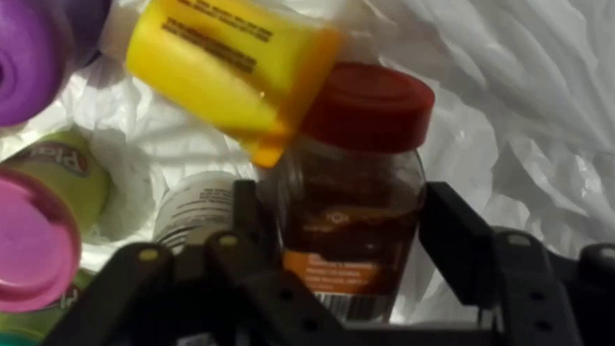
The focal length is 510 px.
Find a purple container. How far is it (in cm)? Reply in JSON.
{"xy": [1, 14], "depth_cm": 12.5}
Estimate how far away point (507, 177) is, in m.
0.182
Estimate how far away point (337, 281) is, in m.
0.160
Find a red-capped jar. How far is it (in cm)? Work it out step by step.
Position in the image: (352, 175)
Edge pixels: (278, 171), (419, 208)
Size in pixels = √((419 − 278)² + (208 − 171)²) = 146 px
Physical size ≈ 4.4 cm
Distance from the camera = focal length × physical size ÷ size in pixels = 510 × 4.4 ÷ 146 = 15.4 cm
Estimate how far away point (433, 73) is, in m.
0.175
